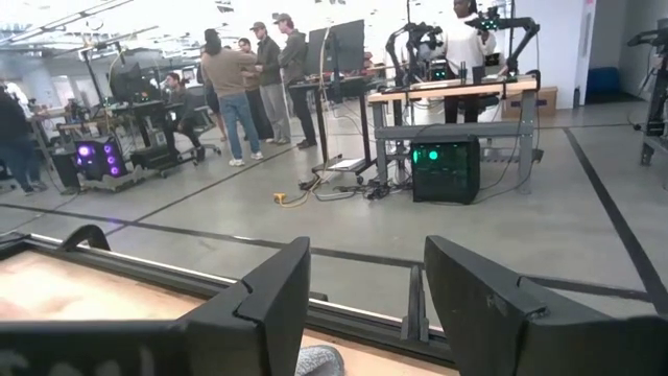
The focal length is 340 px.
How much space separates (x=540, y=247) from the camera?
1.95 metres

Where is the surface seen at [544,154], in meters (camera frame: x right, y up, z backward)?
(2.191, 0.377, -3.515)

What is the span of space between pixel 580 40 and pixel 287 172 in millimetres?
5005

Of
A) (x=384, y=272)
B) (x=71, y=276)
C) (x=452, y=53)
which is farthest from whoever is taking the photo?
(x=452, y=53)

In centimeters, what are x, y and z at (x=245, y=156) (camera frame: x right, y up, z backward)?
(-127.6, 48.4, -483.1)

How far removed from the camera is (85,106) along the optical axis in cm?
473.4

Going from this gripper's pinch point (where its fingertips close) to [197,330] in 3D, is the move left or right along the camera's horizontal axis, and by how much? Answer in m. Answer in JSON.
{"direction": "left", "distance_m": 0.026}

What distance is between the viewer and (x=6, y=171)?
4728mm

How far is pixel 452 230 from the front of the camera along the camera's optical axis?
2.27m

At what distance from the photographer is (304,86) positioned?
3.17 metres

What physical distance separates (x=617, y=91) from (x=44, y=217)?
27.697ft

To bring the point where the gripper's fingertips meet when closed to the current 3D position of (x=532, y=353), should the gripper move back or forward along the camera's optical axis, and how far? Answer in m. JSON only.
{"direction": "back", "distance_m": 0.053}

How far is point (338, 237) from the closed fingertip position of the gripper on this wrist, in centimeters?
229.9

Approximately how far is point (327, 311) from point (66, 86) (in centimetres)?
625.1

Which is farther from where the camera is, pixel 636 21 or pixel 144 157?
pixel 636 21

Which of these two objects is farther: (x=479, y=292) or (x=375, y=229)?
(x=375, y=229)

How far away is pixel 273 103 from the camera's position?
14.988 feet

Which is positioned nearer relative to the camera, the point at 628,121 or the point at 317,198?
the point at 317,198

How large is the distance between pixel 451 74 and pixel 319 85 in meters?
1.17

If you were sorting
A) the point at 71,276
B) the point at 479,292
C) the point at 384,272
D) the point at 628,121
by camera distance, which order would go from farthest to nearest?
the point at 628,121, the point at 384,272, the point at 71,276, the point at 479,292

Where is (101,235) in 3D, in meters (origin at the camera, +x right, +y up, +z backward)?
(-0.442, -0.086, -0.634)

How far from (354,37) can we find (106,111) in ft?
11.11

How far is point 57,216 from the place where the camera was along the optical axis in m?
3.62

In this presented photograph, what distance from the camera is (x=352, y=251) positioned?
2.19m

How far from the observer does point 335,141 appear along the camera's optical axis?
448.3 cm

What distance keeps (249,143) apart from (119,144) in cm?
163.6

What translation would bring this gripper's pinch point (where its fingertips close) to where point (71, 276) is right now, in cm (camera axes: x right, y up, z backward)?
(-42.0, -11.5, -41.0)
